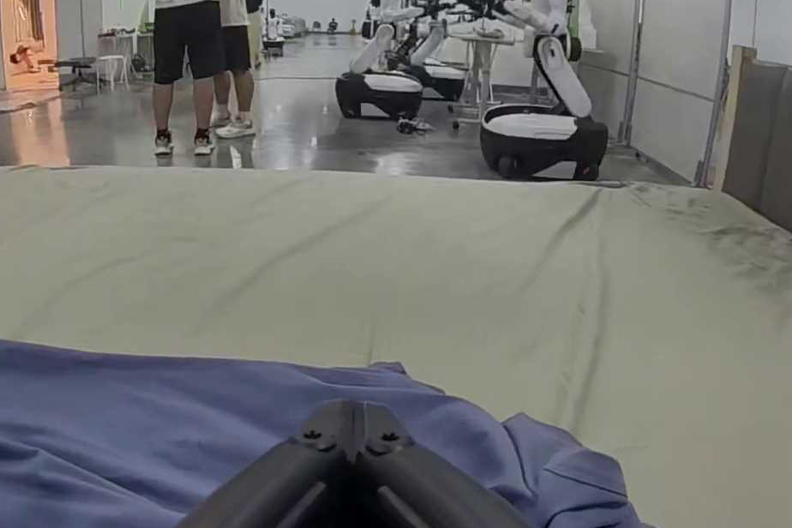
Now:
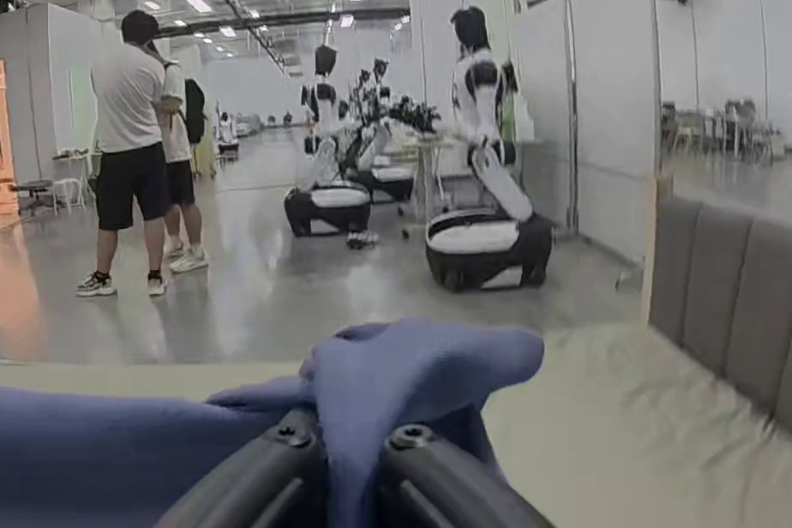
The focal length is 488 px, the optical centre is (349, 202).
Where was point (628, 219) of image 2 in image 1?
[683, 134]
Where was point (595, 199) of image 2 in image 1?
[650, 114]
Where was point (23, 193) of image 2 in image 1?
[66, 68]
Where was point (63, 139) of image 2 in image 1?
[110, 17]
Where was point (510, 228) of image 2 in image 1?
[568, 122]
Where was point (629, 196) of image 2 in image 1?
[686, 112]
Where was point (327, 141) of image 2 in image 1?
[386, 26]
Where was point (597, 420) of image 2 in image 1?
[688, 247]
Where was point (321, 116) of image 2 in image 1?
[383, 0]
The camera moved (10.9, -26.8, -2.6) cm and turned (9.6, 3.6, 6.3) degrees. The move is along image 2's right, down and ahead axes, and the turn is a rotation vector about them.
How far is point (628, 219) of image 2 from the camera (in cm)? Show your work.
Same point in image 1: (683, 134)
Lens distortion: too large to triangulate
Depth by eye ≈ 270.4 cm
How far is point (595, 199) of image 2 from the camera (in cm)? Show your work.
Same point in image 1: (650, 114)
Lens distortion: too large to triangulate
Depth by eye ≈ 310.7 cm
